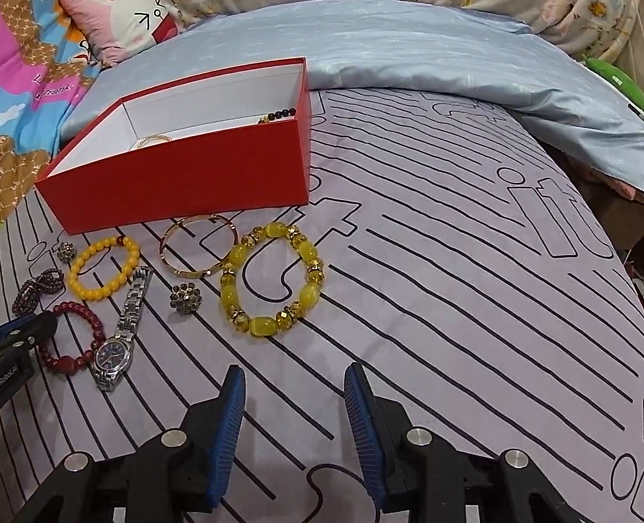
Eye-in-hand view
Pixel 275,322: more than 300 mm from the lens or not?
nope

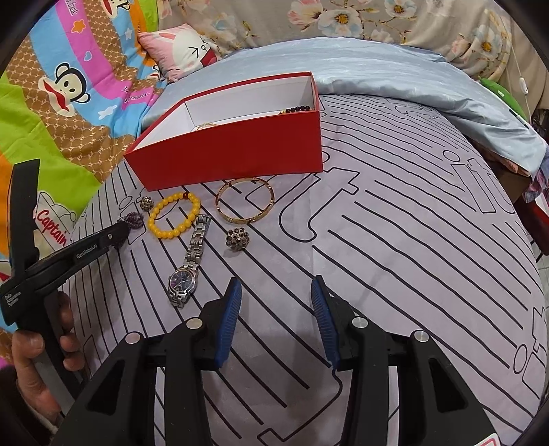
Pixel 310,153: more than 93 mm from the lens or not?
yep

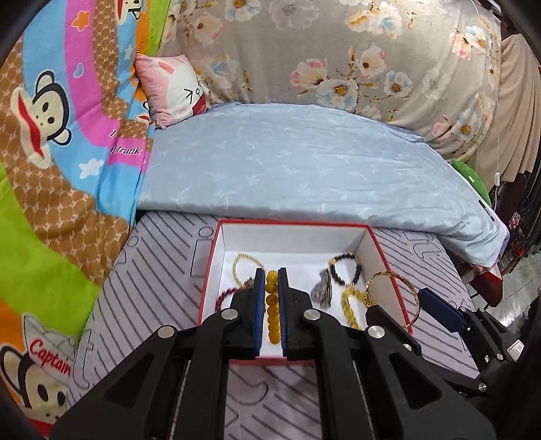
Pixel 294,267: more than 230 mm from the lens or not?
yep

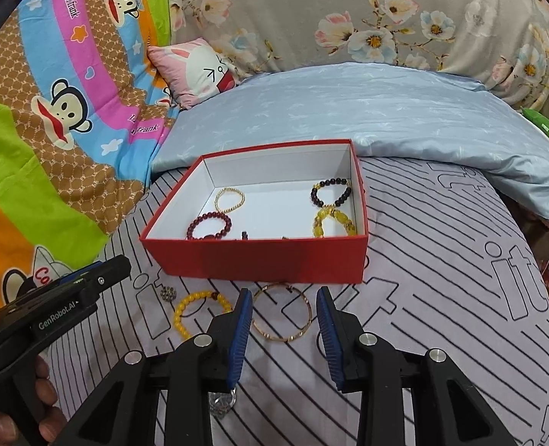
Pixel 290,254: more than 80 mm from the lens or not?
yep

